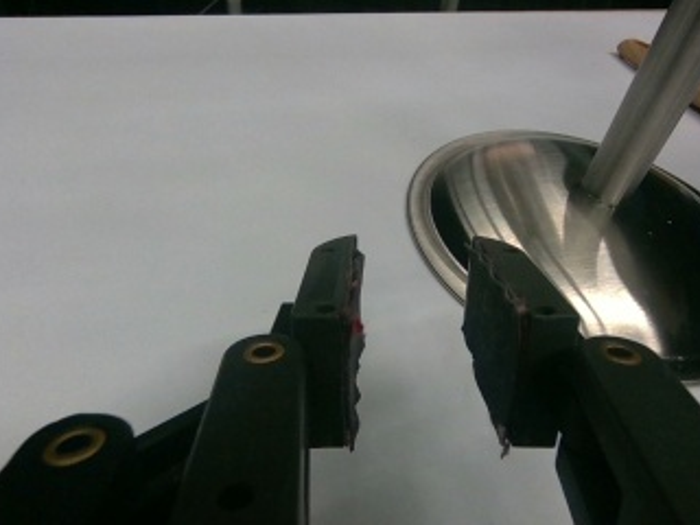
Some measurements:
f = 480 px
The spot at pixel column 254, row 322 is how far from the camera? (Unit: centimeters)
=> 15.0
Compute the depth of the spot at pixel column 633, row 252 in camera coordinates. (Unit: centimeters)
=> 18.0
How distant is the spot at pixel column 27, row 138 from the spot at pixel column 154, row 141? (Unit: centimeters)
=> 5.2
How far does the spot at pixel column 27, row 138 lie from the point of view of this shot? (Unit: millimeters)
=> 209
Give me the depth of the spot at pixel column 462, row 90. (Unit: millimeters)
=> 276
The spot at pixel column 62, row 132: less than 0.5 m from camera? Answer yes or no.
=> Yes.
